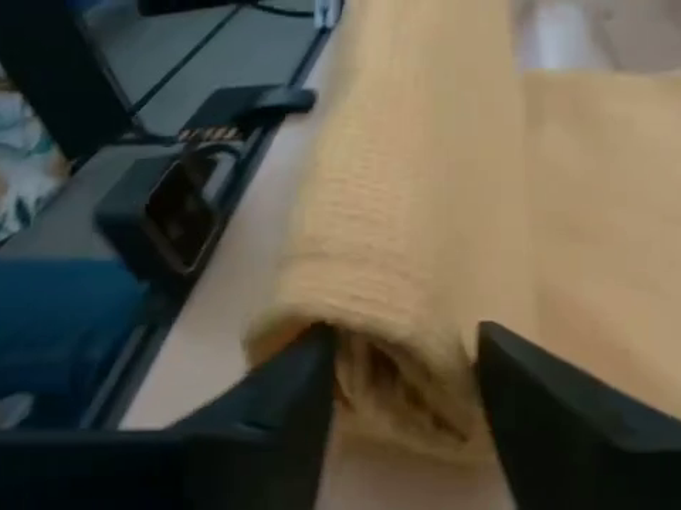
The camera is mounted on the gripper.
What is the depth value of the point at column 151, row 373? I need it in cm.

20.2

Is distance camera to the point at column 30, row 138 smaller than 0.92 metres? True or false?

False.

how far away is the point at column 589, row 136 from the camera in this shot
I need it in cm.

24.6

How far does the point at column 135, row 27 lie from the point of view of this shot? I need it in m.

3.225

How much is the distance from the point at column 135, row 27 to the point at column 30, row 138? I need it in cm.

180.2

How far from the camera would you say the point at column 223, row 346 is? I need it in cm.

20.4

